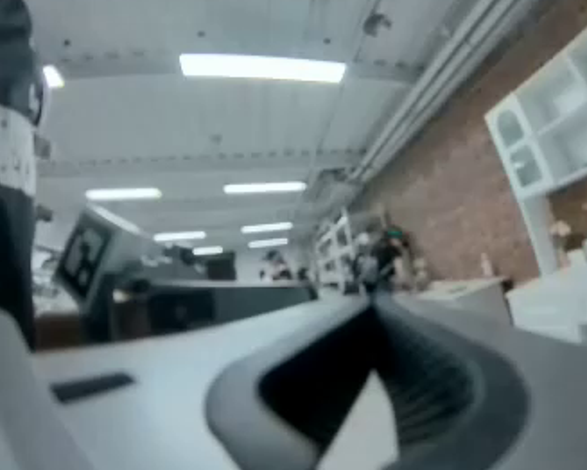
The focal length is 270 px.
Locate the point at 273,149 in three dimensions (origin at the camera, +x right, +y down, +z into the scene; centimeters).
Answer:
(-31.8, -120.2, 379.8)

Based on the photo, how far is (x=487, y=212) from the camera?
1921 mm

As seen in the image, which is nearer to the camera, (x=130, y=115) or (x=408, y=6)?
(x=408, y=6)

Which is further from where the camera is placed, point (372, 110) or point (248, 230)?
point (248, 230)

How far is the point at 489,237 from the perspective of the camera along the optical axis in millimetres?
1963

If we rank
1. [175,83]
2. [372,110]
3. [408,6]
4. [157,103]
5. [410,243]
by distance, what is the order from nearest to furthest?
[408,6], [175,83], [157,103], [372,110], [410,243]

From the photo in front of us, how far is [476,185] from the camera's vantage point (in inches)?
78.23

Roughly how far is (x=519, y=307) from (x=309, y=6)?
2418 mm

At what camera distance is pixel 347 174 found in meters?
4.31

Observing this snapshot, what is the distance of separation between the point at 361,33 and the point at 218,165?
2732 mm

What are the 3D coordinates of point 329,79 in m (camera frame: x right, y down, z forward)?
(0.229, -1.200, 1.853)

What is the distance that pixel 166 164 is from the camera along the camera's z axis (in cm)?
382.6

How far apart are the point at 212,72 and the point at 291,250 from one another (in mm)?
4027

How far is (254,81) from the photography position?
2.41 metres

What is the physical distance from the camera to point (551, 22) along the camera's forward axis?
823mm

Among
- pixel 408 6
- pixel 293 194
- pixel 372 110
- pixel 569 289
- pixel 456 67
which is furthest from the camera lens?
pixel 293 194

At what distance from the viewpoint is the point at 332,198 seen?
16.817 ft

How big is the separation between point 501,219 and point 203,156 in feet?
12.48

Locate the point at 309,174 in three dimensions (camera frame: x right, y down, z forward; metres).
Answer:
(0.269, -1.079, 4.828)

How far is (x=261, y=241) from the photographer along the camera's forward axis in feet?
18.10

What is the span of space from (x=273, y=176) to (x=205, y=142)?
135.5cm

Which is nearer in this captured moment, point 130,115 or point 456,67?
point 456,67

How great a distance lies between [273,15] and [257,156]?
2369 mm
